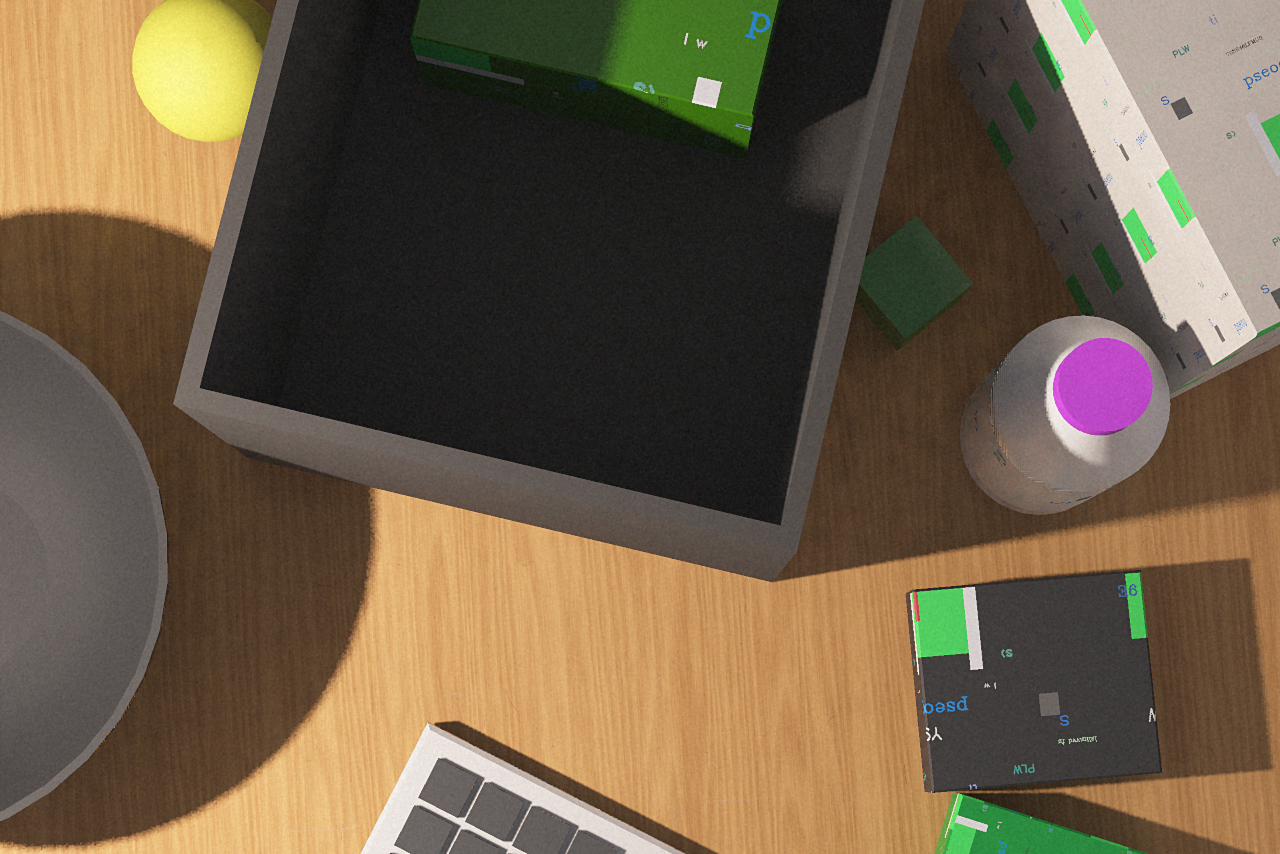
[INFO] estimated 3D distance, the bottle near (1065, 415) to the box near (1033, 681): 14.4 centimeters
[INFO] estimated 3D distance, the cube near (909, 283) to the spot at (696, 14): 12.6 centimeters
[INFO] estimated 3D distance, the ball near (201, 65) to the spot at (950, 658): 34.2 centimeters
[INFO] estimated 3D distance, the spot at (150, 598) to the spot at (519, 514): 13.4 centimeters
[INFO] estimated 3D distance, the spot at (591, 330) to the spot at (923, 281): 12.5 centimeters
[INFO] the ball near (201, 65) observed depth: 101.8 centimeters
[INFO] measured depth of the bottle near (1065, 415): 91.2 centimeters
